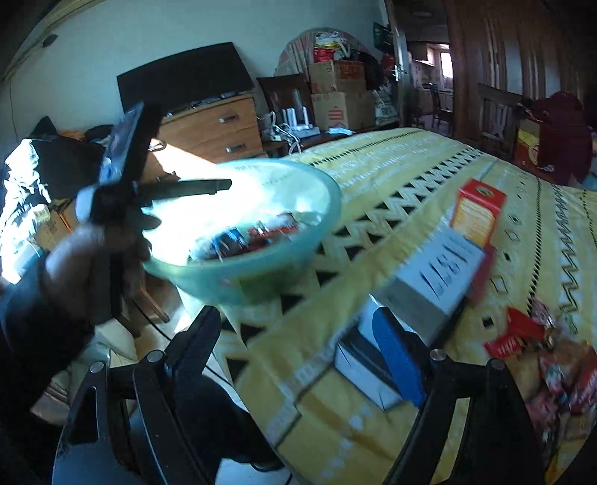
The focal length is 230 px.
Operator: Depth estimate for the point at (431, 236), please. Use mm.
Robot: Approximately 404 mm.
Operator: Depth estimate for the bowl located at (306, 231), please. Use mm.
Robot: Approximately 249 mm.
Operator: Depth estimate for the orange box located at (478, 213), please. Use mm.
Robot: Approximately 246 mm.
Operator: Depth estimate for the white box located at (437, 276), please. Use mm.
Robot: Approximately 173 mm.
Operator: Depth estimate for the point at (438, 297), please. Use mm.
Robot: Approximately 156 mm.
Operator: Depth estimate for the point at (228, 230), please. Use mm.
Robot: Approximately 374 mm.
